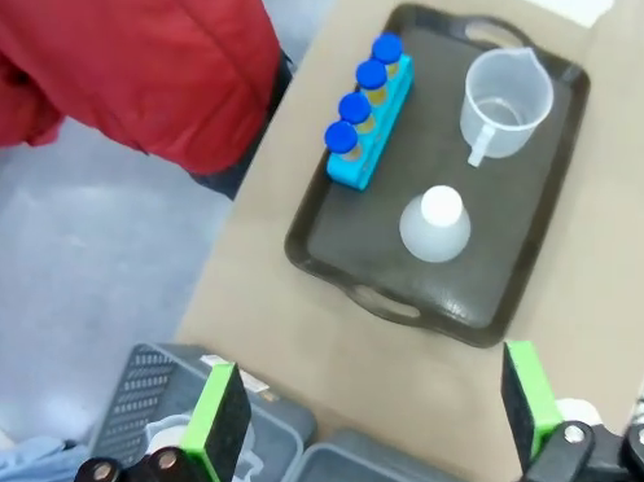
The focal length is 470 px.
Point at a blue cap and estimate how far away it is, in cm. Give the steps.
Location: (340, 136)
Opposite edges: (329, 126), (352, 149)
Apparent size = √((352 - 329)² + (149 - 126)²) = 33 px
Actual size ≈ 3.5 cm
Depth = focal length · actual size / apparent size = 470 · 3.5 / 33 = 49.8 cm
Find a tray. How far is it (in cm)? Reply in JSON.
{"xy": [342, 239], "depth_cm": 58.6}
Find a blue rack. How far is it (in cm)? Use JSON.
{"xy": [354, 174], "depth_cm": 54.1}
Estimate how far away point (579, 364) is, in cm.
51.5
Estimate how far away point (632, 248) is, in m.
0.52
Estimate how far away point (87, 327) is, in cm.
164.6
